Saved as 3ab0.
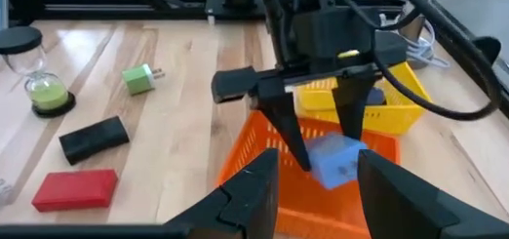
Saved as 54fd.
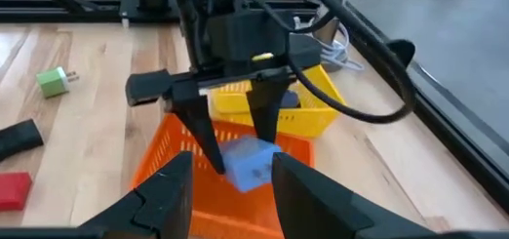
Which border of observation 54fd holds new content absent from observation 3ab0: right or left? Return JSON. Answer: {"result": "right"}
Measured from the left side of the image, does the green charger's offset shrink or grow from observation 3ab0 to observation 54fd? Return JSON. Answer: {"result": "shrink"}
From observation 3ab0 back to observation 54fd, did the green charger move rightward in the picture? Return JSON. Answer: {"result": "no"}
